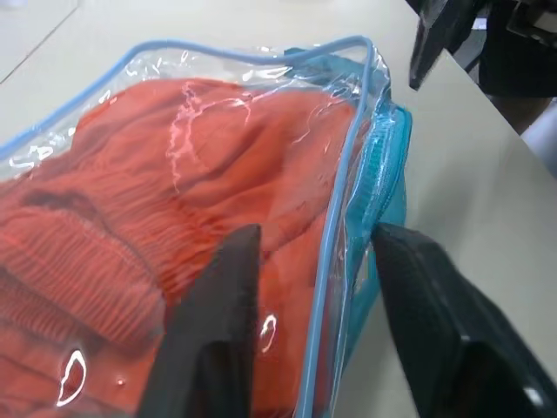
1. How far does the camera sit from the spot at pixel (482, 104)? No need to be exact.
about 10in
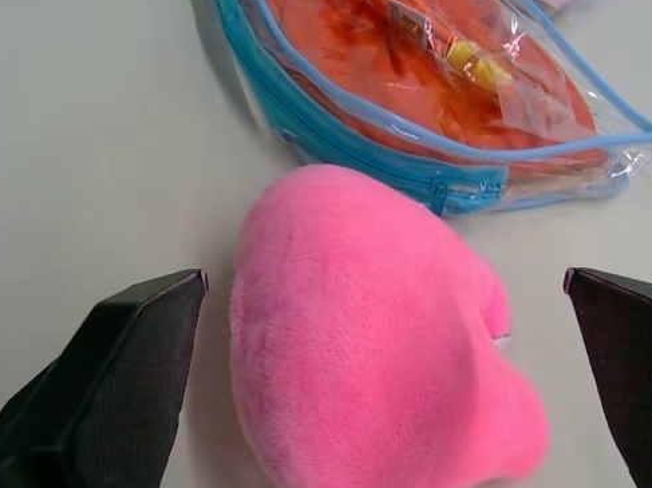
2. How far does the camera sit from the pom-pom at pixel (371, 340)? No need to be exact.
about 4in
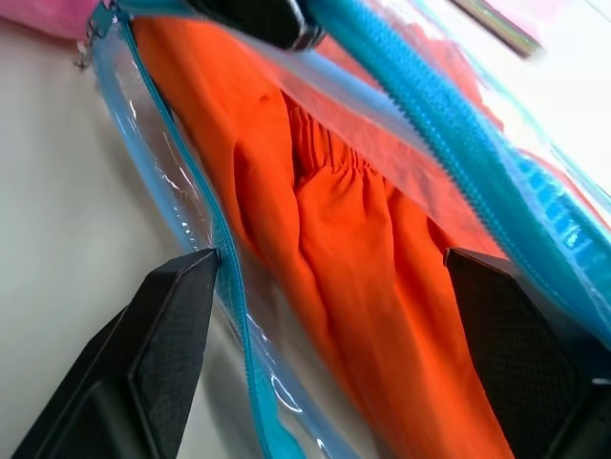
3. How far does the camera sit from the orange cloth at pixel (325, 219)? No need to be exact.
about 5in
